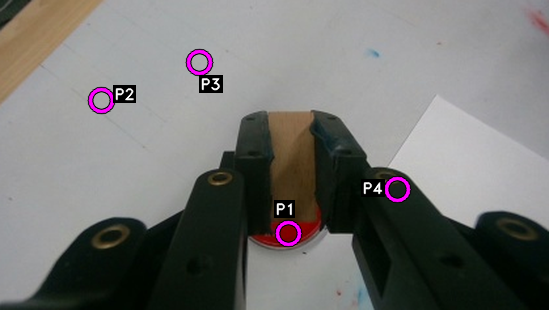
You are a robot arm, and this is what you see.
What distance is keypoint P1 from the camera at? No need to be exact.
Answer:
0.21 m
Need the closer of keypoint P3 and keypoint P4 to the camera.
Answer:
Keypoint P4
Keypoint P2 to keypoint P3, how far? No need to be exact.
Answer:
0.10 m
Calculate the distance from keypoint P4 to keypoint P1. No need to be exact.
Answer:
0.16 m
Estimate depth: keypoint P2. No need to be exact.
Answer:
0.27 m
